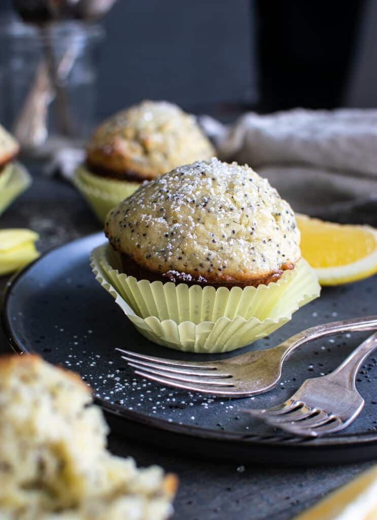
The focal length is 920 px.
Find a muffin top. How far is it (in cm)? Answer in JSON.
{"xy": [207, 226], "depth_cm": 34.1}
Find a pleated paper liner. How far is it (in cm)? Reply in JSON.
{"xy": [204, 306], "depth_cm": 34.3}
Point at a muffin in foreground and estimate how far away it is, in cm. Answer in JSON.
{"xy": [204, 258], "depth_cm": 33.7}
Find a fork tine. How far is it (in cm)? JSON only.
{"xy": [174, 369], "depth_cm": 31.6}
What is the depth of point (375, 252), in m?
0.406
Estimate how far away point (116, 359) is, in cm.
33.3
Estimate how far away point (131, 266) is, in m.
0.353
